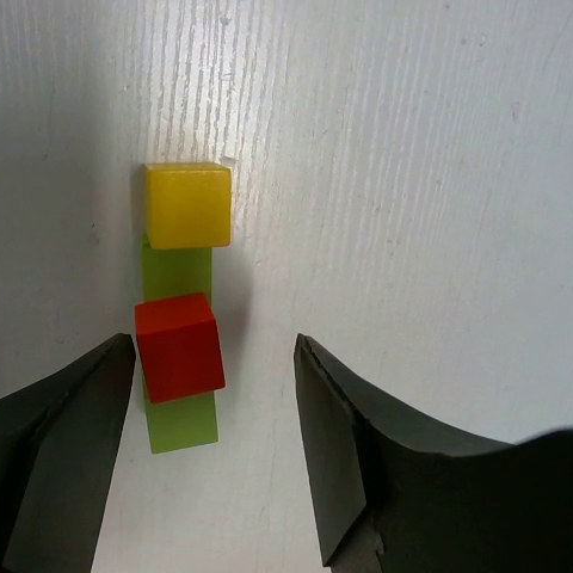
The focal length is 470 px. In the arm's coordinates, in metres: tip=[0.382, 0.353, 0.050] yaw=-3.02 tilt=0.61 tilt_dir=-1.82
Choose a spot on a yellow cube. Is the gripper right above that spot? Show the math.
Yellow cube: at (186, 193)
Where the gripper would land: (213, 345)
Offset right in the image ≈ -0.006 m
Offset up in the image ≈ 0.047 m
Image right, in the arm's axes = (cos(yaw), sin(yaw)) = (cos(-3.02), sin(-3.02)) = (-0.993, -0.121)
Image up, in the arm's axes = (-sin(yaw), cos(yaw)) = (0.121, -0.993)
Move = offset right * image right + offset up * image up = -0.006 * (-0.993, -0.121) + 0.047 * (0.121, -0.993) = (0.012, -0.046) m
Target = tip + move = (0.382, 0.353) + (0.012, -0.046) = (0.394, 0.307) m
Distance to move = sqrt(0.012^2 + (-0.046)^2) = 0.048 m
Lined up (within 0.02 m)? 0.048 >= 0.02, so no
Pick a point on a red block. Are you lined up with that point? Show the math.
Red block: at (178, 339)
Where the gripper would land: (213, 345)
Offset right in the image ≈ -0.012 m
Offset up in the image ≈ 0.004 m
Image right, in the arm's axes = (cos(yaw), sin(yaw)) = (cos(-3.02), sin(-3.02)) = (-0.993, -0.121)
Image up, in the arm's axes = (-sin(yaw), cos(yaw)) = (0.121, -0.993)
Move = offset right * image right + offset up * image up = -0.012 * (-0.993, -0.121) + 0.004 * (0.121, -0.993) = (0.012, -0.003) m
Target = tip + move = (0.382, 0.353) + (0.012, -0.003) = (0.394, 0.350) m
Distance to move = sqrt(0.012^2 + (-0.003)^2) = 0.012 m
Lined up (within 0.02 m)? 0.012 < 0.02, so yes
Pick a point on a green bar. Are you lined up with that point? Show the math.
Green bar: at (183, 423)
Where the gripper would land: (213, 345)
Offset right in the image ≈ -0.009 m
Offset up in the image ≈ -0.034 m
Image right, in the arm's axes = (cos(yaw), sin(yaw)) = (cos(-3.02), sin(-3.02)) = (-0.993, -0.121)
Image up, in the arm's axes = (-sin(yaw), cos(yaw)) = (0.121, -0.993)
Move = offset right * image right + offset up * image up = -0.009 * (-0.993, -0.121) + (-0.034) * (0.121, -0.993) = (0.005, 0.035) m
Target = tip + move = (0.382, 0.353) + (0.005, 0.035) = (0.387, 0.388) m
Distance to move = sqrt(0.005^2 + 0.035^2) = 0.035 m
Lined up (within 0.02 m)? 0.035 >= 0.02, so no
